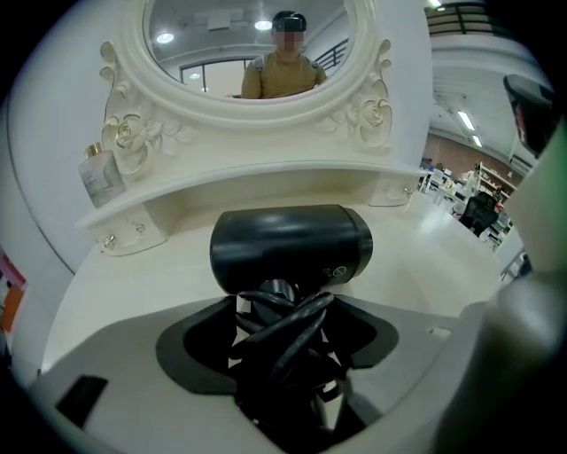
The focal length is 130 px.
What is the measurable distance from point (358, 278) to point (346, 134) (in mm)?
297

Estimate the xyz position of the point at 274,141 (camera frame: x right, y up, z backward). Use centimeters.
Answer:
(-1.8, 16.5, -22.9)

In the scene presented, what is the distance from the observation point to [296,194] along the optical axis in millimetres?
273

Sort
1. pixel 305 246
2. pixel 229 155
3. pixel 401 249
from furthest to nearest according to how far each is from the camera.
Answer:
pixel 229 155
pixel 401 249
pixel 305 246

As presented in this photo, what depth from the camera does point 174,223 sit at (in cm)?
20.5

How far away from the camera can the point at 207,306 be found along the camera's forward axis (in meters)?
0.075

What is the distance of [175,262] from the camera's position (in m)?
0.166

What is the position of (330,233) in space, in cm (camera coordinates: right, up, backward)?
(3.7, -0.5, -10.2)

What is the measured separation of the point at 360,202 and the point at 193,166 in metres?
0.346

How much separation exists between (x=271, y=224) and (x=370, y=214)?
0.747 ft

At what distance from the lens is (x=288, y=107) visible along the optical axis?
207 millimetres

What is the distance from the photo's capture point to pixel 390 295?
0.427 feet

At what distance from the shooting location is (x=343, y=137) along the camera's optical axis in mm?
253

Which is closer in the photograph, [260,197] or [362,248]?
[362,248]

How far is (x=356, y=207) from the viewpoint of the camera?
0.253 m

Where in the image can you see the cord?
(282, 320)

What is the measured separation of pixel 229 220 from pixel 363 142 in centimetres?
34.8

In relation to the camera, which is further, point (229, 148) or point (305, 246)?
point (229, 148)
